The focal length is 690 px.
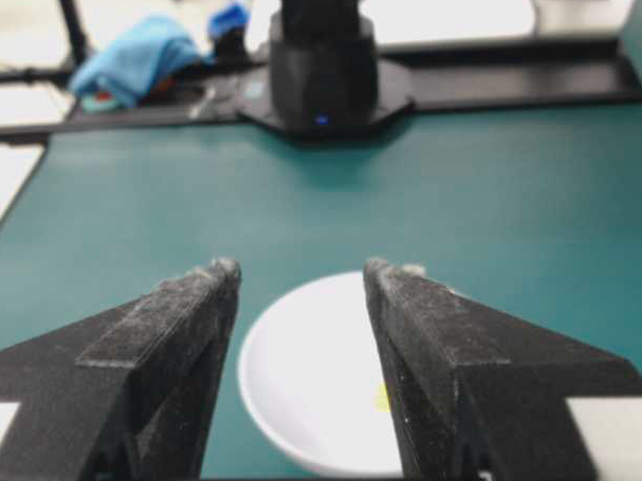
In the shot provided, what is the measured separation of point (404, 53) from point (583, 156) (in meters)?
0.289

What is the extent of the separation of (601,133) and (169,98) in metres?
0.479

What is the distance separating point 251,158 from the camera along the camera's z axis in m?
0.710

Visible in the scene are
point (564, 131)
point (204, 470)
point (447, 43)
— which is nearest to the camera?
point (204, 470)

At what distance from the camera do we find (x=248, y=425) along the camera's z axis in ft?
1.479

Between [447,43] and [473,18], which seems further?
[473,18]

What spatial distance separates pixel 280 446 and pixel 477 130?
0.483 meters

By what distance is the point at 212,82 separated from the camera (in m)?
0.821

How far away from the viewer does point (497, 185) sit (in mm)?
653

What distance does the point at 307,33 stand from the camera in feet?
2.232

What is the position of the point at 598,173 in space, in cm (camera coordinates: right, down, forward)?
(26.7, -6.4, 66.6)

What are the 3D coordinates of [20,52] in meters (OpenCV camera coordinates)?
(-1.108, -0.695, 2.537)

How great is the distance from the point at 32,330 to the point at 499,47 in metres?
0.648

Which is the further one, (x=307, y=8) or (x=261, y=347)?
(x=307, y=8)

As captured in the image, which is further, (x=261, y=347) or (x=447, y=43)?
(x=447, y=43)

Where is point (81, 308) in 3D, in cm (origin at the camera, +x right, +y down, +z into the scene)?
(-18.8, 5.3, 53.9)

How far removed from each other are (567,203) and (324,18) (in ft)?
0.948

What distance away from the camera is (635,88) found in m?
0.788

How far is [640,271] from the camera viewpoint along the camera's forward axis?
547 mm

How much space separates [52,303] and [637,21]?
701 mm

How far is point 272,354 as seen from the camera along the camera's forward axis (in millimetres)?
441

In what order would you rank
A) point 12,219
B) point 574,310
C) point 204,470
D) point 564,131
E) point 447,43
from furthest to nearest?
point 447,43, point 564,131, point 12,219, point 574,310, point 204,470

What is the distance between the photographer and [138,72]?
2.551ft
